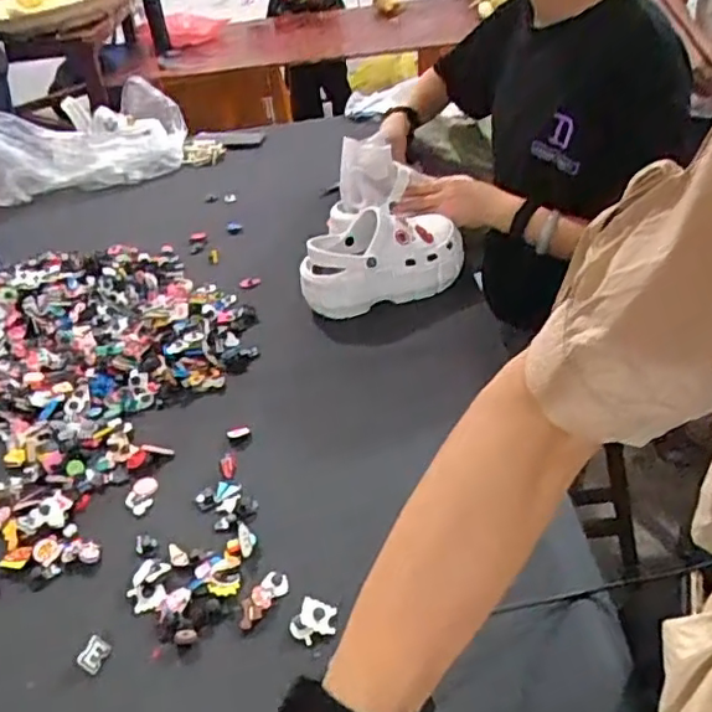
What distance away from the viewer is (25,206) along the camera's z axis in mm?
1504

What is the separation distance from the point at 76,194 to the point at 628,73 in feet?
3.609

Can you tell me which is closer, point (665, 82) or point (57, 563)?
point (57, 563)

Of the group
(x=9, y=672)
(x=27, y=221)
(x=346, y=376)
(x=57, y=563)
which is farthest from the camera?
(x=27, y=221)

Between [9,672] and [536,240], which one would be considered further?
[536,240]

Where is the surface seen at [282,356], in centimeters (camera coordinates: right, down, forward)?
(-9.9, 0.1, 98.4)

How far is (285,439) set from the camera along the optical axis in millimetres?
837

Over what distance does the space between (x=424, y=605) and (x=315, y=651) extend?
317mm

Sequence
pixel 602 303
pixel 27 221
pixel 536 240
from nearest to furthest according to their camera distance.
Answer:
pixel 602 303, pixel 536 240, pixel 27 221

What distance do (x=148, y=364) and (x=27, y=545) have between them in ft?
0.968

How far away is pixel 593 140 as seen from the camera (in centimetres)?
99.4

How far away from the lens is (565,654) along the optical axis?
597 millimetres

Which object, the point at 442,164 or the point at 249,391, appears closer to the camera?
the point at 249,391

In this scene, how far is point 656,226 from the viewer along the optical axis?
31.6 centimetres

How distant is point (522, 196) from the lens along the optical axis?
1064mm

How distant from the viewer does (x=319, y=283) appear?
1.007 meters

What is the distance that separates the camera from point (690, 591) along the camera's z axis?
20.92 inches

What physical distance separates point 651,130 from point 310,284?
1.650ft

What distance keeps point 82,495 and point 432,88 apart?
0.959 m

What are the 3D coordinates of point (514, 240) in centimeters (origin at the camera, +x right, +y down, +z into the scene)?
(22.8, -16.7, 105.8)

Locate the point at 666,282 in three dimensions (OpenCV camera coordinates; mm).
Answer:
(127, -30, 301)

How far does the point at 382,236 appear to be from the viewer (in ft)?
3.333

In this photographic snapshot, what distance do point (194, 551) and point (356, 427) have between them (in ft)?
0.783
